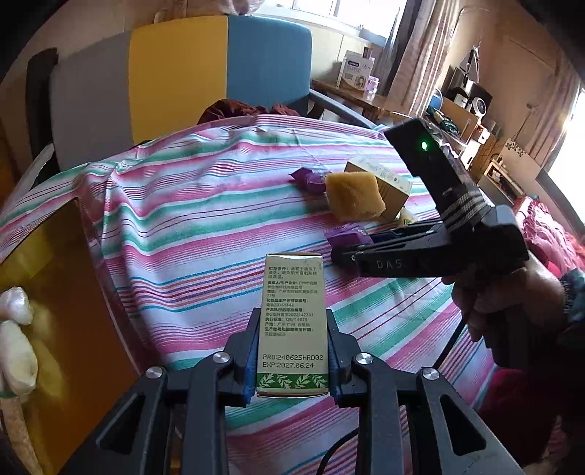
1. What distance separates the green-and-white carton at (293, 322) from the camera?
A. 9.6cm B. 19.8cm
A.
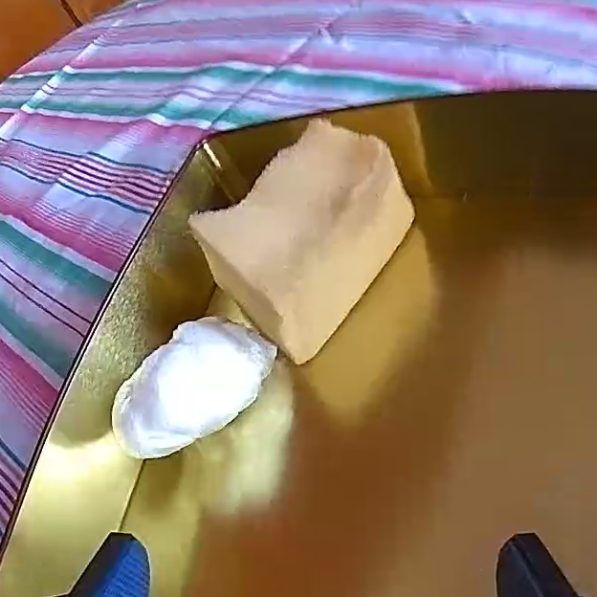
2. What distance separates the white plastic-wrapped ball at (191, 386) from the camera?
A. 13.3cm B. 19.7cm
B.
